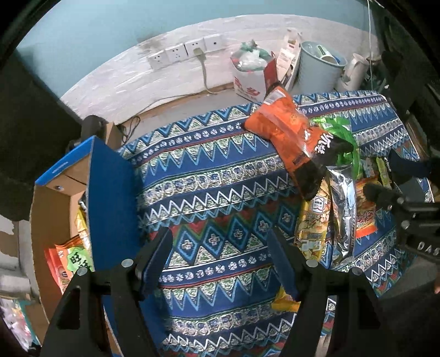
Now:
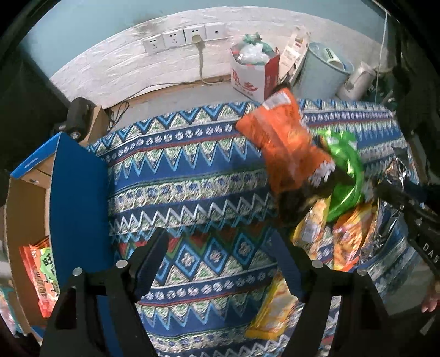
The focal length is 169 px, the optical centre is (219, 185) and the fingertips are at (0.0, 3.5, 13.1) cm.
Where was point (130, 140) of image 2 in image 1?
[154, 143]
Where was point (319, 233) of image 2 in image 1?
[327, 204]
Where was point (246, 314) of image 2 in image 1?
[270, 288]
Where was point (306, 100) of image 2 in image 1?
[302, 96]
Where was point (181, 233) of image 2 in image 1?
[207, 216]
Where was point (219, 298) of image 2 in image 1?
[244, 274]
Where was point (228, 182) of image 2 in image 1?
[243, 170]
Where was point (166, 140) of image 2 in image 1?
[187, 141]
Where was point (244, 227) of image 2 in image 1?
[261, 207]
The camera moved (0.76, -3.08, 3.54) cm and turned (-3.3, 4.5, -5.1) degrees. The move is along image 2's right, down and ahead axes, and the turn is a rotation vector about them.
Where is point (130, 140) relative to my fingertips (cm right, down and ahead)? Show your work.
Same point in image 1: (154, 143)
Lens distortion: too large to triangulate
Estimated depth ≈ 22.5 cm
Right of the camera ≈ -13.4 cm
Down from the camera ≈ -6.8 cm
Offset = (right, down, depth) − fingertips = (-13.4, -6.8, 22.5) − (0.0, 3.5, 13.1) = (-13.4, -10.3, 9.4) cm
Would closing now pinch that exact spot? no
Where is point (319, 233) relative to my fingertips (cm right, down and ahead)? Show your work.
Same point in image 1: (327, 204)
Lens distortion: too large to triangulate
Estimated depth ≈ 17.2 cm
Right of the camera ≈ 12.2 cm
Down from the camera ≈ 5.9 cm
Offset = (right, down, depth) − fingertips = (12.2, 5.9, 17.2) − (0.0, 3.5, 13.1) = (12.2, 2.4, 4.1) cm
Would closing now pinch that exact spot? no
